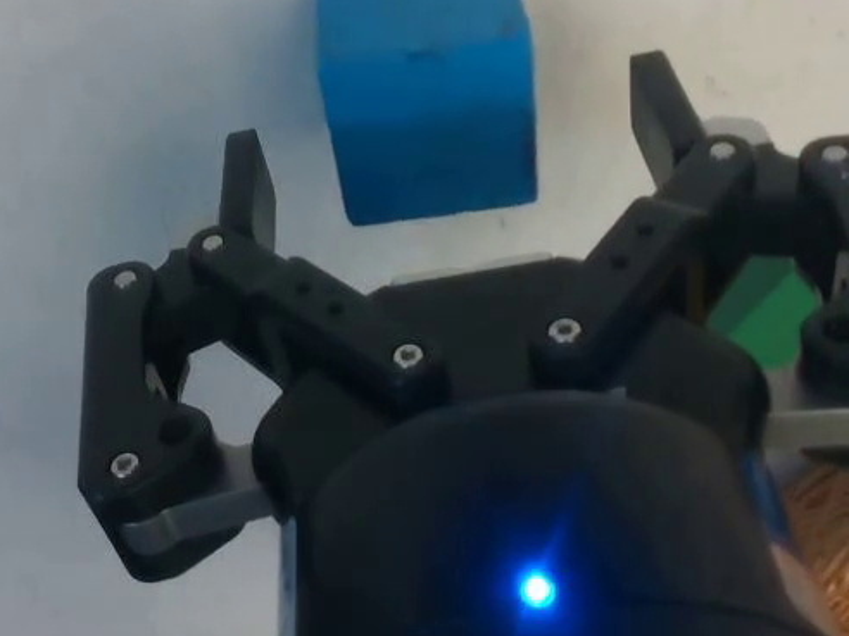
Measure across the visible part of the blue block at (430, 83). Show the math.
Physical span ≈ 4.7 cm
Opposite edges: (326, 99), (532, 68)
Apparent span = √((532 − 326)² + (99 − 68)²) = 208 px
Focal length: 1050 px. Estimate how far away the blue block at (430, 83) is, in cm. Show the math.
Distance = focal length × physical span ÷ apparent span = 1050 × 4.7 ÷ 208 = 23.7 cm
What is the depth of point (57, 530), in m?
0.438
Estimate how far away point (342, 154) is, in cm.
25.0
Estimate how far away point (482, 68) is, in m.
0.236
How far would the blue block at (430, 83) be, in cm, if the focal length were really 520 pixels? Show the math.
Distance = focal length × physical span ÷ apparent span = 520 × 4.7 ÷ 208 = 11.8 cm
